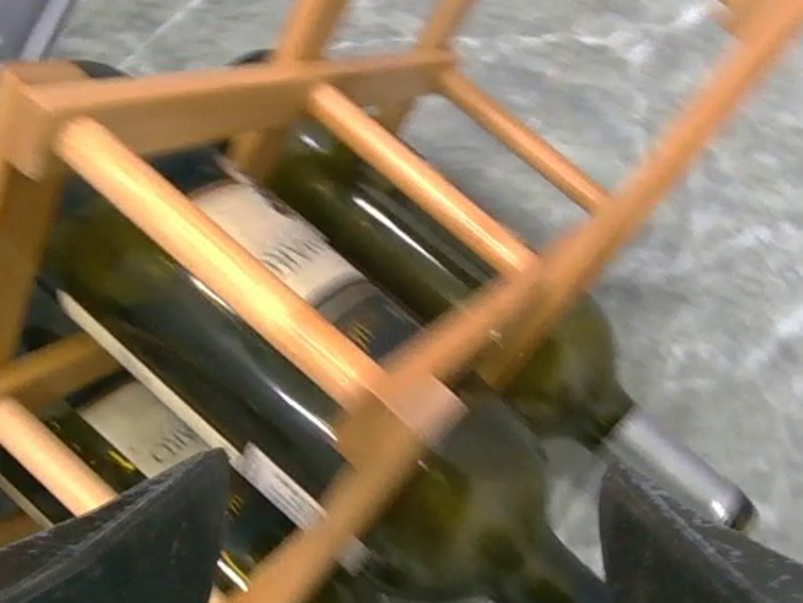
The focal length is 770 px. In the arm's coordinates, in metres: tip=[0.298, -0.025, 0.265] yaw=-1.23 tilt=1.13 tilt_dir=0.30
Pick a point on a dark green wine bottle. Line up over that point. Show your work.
Dark green wine bottle: at (464, 541)
Where the gripper would land: (405, 484)
Offset right in the image ≈ 0.021 m
Offset up in the image ≈ -0.011 m
Image right, in the arm's axes = (cos(yaw), sin(yaw)) = (cos(-1.23), sin(-1.23)) = (0.334, -0.942)
Image up, in the arm's axes = (-sin(yaw), cos(yaw)) = (0.942, 0.334)
Move = offset right × image right + offset up × image up = 0.021 × (0.334, -0.942) + (-0.011) × (0.942, 0.334) = (-0.003, -0.023) m
Target = tip + move = (0.298, -0.025) + (-0.003, -0.023) = (0.295, -0.048) m
Length of the move = √((-0.003)² + (-0.023)²) = 0.023 m
Lined up to begin with (within 0.02 m)? 0.023 ≥ 0.02, so no
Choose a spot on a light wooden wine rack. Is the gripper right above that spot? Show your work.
Light wooden wine rack: at (68, 122)
Where the gripper would land: (405, 484)
Offset right in the image ≈ -0.081 m
Offset up in the image ≈ 0.081 m
Image right, in the arm's axes = (cos(yaw), sin(yaw)) = (cos(-1.23), sin(-1.23)) = (0.334, -0.942)
Image up, in the arm's axes = (-sin(yaw), cos(yaw)) = (0.942, 0.334)
Move = offset right × image right + offset up × image up = -0.081 × (0.334, -0.942) + 0.081 × (0.942, 0.334) = (0.049, 0.103) m
Target = tip + move = (0.298, -0.025) + (0.049, 0.103) = (0.347, 0.078) m
Length of the move = √(0.049² + 0.103²) = 0.114 m
Lined up (within 0.02 m)? 0.114 ≥ 0.02, so no
